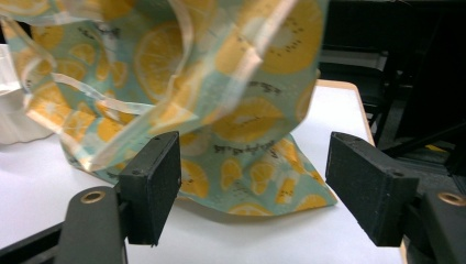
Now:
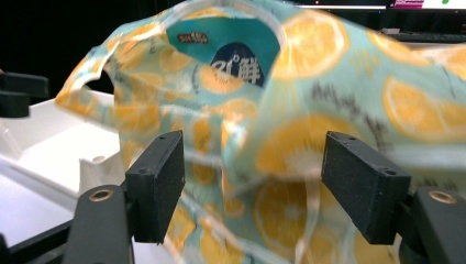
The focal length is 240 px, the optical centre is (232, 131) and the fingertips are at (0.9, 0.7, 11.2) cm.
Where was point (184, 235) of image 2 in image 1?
[84, 128]
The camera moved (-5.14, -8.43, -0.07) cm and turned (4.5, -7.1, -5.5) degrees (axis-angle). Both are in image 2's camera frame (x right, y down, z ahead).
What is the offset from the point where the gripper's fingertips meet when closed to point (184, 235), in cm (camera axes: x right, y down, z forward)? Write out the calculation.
In image 1: (84, 128)
Lens distortion: small
Corrected for the turn = (84, 128) rotated by (-4.5, 7.1, 5.5) degrees = (122, 135)
Shift in y = 135 − 235 = -100 px
Pixels from centre = 135 − 131 = 4 px
Depth = (focal length × move down − pixels from centre × move ahead) ÷ shift = (240 × (-8.43) − 4 × (-0.07)) ÷ (-100) = (-2023.2 − (-0.28)) ÷ (-100) = -2022.92 ÷ (-100) = 20.2 cm
Right of the camera = (x − centre x) × depth ÷ focal length = (184 − 232) × 20.2 ÷ 240 = -4.0 cm
Down from the camera = (y − centre y) × depth ÷ focal length = (235 − 131) × 20.2 ÷ 240 = 8.8 cm
From the fingertips = (right, down, depth) − fingertips = (-4.0, 8.8, 20.2) − (0.9, 0.7, 11.2) = (-4.9, 8.1, 9.0) cm
Between the fingers? no
